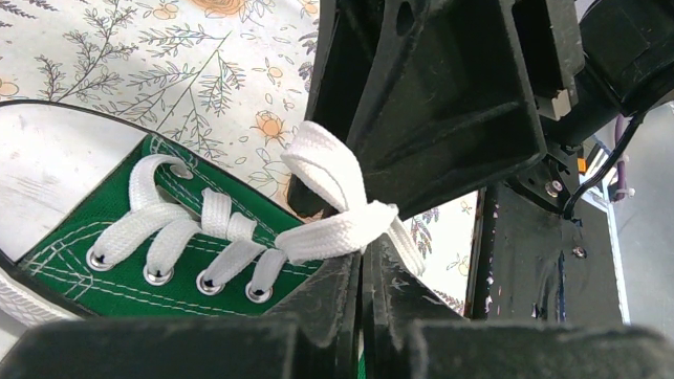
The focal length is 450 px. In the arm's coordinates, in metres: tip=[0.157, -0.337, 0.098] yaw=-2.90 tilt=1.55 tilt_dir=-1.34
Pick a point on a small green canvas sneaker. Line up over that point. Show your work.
Small green canvas sneaker: pixel (89, 222)
Spot straight below the gripper: (282, 331)
Gap right in the image ≈ -0.085 m
Gap up in the image ≈ 0.007 m
Image right, in the arm's axes = (cos(yaw), sin(yaw)) = (cos(-2.90), sin(-2.90)) = (-0.971, -0.239)
Image up, in the arm's axes = (-sin(yaw), cos(yaw)) = (0.239, -0.971)
Move = gap right × image right + gap up × image up = -0.085 × (-0.971, -0.239) + 0.007 × (0.239, -0.971) = (0.084, 0.014) m
Goal = tip + move = (0.157, -0.337) + (0.084, 0.014) = (0.241, -0.323) m
Length of the move = √(0.084² + 0.014²) = 0.085 m
Lined up before the move (within 0.02 m)? 0.085 ≥ 0.02, so no
